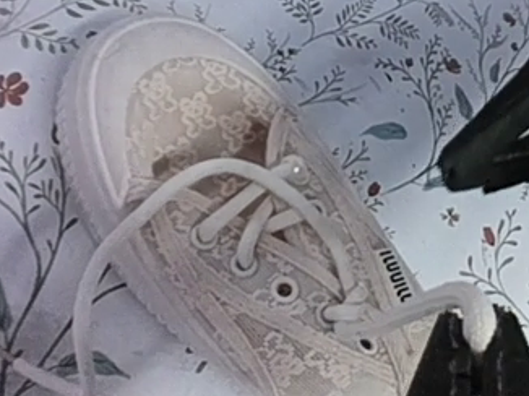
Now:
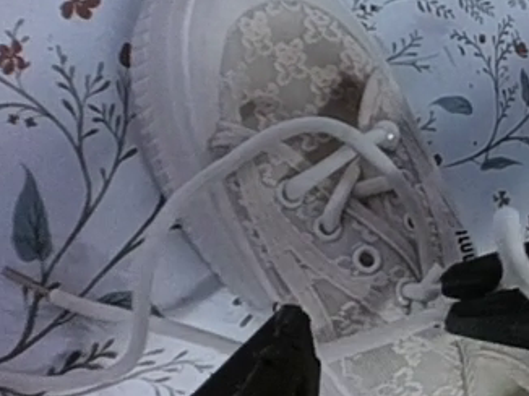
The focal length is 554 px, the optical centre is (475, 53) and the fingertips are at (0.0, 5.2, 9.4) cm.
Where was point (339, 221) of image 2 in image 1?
[254, 256]
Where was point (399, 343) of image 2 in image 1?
[326, 367]
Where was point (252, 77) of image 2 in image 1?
[160, 133]
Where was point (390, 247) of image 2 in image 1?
[306, 275]
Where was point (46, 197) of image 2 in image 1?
[1, 272]
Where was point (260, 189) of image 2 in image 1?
[174, 235]
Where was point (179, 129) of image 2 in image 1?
[98, 191]
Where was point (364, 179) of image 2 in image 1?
[276, 213]
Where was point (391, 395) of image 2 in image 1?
out of view
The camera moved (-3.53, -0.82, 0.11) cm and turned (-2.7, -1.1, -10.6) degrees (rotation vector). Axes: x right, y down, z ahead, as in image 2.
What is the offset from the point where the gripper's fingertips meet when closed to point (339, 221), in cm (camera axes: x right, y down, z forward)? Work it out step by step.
Same point in image 1: (254, 256)
Lens distortion: too large to triangulate
Depth ≈ 16.1 cm
Right of the camera ≈ -4.1 cm
Down from the camera ≈ 5.1 cm
Offset = (right, down, depth) − fingertips = (-4.1, 5.1, 16.1) − (0.0, 5.2, 9.4) = (-4.1, -0.1, 6.7) cm
Would the fingertips close on that exact spot? no
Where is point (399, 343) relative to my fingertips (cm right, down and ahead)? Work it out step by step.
Same point in image 1: (326, 367)
Lens distortion: too large to triangulate
Depth ≈ 14.6 cm
Right of the camera ≈ -2.2 cm
Down from the camera ≈ 8.5 cm
Offset = (right, down, depth) − fingertips = (-2.2, 8.5, 14.6) − (0.0, 5.2, 9.4) = (-2.2, 3.3, 5.2) cm
Would the fingertips close on that exact spot? no
